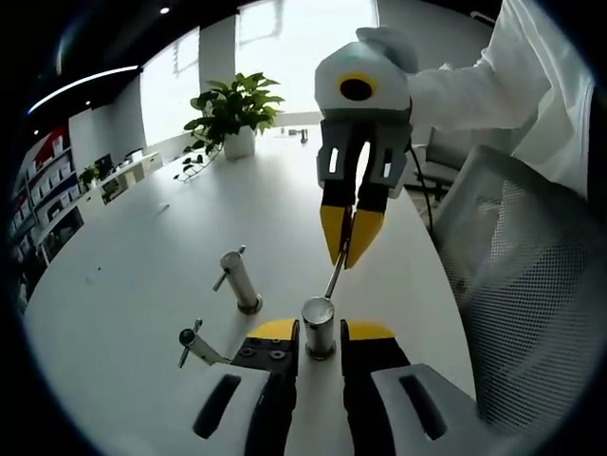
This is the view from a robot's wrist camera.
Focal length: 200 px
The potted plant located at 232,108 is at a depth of 604 millimetres.
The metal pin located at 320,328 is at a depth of 111 millimetres.
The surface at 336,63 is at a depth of 102 millimetres.
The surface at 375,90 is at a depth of 113 millimetres.
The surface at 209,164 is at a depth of 704 millimetres.
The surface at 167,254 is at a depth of 257 millimetres.
